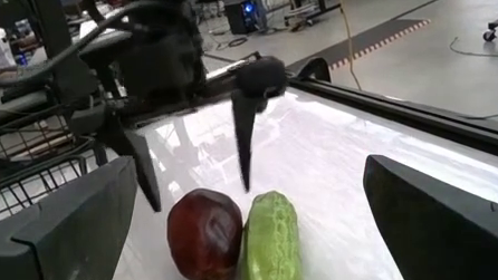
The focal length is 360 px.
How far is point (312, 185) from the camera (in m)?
0.394
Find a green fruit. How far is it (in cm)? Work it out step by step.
Position in the image: (271, 243)
Edge pixels: (243, 250), (298, 250)
Apparent size = 298 - 243 = 55 px
Real size: about 4.1 cm
Distance = focal length * real size / apparent size = 360 * 4.1 / 55 = 26.8 cm
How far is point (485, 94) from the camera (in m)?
2.173
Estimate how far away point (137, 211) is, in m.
0.451
